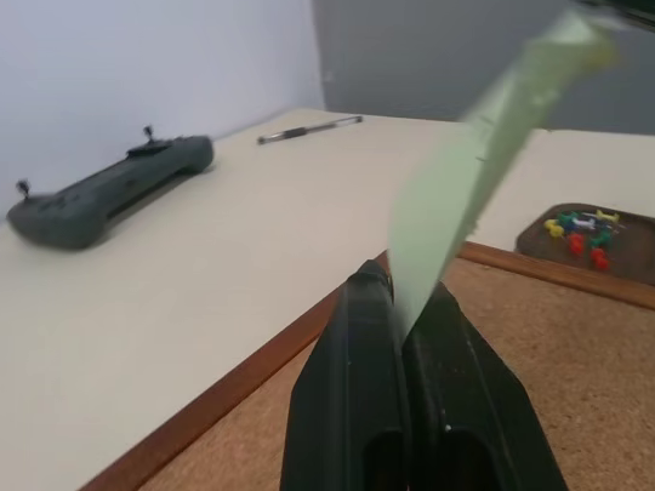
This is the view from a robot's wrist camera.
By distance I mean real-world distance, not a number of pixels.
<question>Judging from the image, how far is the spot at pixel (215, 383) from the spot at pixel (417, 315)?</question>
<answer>17.4cm</answer>
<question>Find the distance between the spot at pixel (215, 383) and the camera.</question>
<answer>22.4cm</answer>
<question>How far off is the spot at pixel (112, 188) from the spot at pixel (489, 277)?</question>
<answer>34.3cm</answer>
